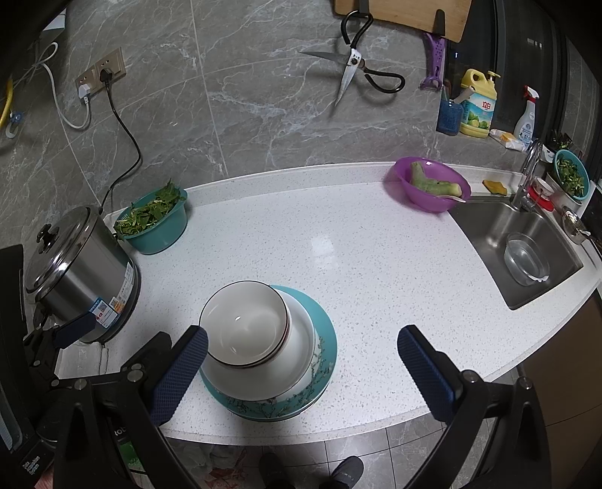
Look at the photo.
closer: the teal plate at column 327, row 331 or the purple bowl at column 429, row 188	The teal plate
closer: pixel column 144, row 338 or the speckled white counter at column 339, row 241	Pixel column 144, row 338
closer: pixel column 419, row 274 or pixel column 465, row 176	Pixel column 419, row 274
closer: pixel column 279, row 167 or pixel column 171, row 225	Pixel column 171, row 225
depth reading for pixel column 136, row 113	39 centimeters
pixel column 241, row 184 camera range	60 centimeters
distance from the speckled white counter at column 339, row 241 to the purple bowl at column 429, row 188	31 centimeters
